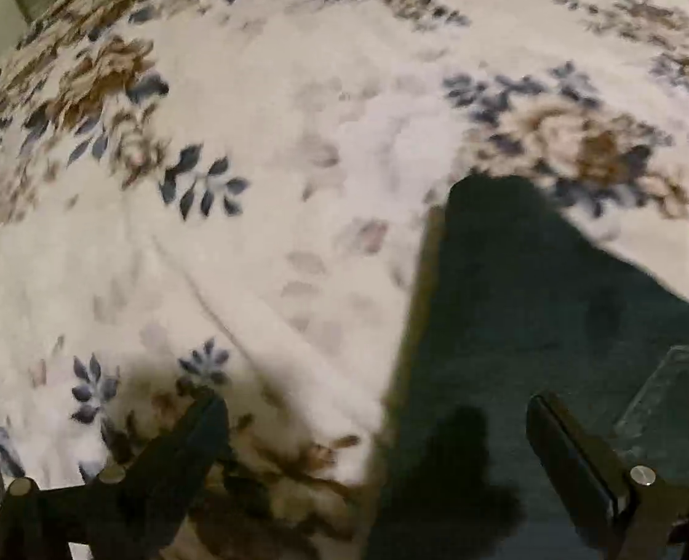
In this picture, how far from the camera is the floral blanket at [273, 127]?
252 mm.
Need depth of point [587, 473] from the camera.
67 mm.
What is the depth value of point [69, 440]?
174 mm.
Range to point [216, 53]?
299 mm.
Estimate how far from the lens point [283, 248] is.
212 mm.
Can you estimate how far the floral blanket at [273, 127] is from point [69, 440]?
253 mm.
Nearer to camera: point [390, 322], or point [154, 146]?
Point [390, 322].
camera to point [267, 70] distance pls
280 mm.
